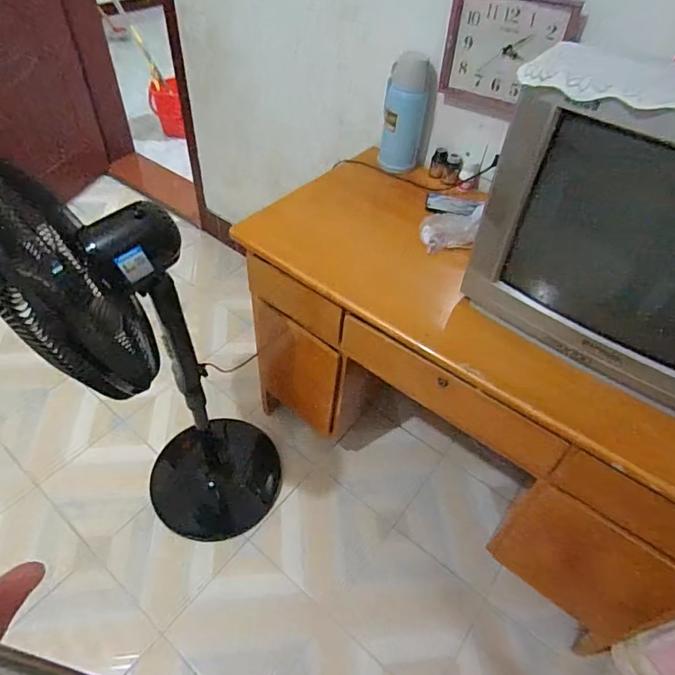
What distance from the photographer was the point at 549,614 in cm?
125.1

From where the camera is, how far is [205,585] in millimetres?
1304

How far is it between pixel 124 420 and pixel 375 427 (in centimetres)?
85.3

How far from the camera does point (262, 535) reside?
138.3 cm

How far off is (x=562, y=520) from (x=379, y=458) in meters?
0.595

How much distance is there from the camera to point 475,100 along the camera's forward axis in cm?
118.6

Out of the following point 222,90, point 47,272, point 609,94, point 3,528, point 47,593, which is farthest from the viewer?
point 222,90

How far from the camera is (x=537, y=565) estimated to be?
1.257 meters

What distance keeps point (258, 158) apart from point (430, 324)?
1.012 meters

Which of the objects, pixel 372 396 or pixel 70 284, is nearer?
pixel 70 284

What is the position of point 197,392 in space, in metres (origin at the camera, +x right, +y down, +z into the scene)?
(-0.340, 0.133, 1.153)

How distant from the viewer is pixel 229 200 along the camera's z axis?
208.1 centimetres

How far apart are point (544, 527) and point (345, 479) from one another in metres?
0.592

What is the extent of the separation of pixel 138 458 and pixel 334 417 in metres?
0.667

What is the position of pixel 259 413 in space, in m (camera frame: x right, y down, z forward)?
(-0.265, 0.257, 1.621)

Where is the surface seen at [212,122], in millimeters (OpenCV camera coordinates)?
(-515, -887, 1932)

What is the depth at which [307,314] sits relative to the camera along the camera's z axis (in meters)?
1.226

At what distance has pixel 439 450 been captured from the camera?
5.101 ft

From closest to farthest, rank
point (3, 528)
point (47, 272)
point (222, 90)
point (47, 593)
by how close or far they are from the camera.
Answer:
1. point (47, 272)
2. point (47, 593)
3. point (3, 528)
4. point (222, 90)

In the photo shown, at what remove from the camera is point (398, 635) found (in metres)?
1.226

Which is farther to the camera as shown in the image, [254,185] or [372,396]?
[254,185]

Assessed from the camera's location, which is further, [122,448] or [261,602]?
[122,448]

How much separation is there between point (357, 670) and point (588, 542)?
2.077ft
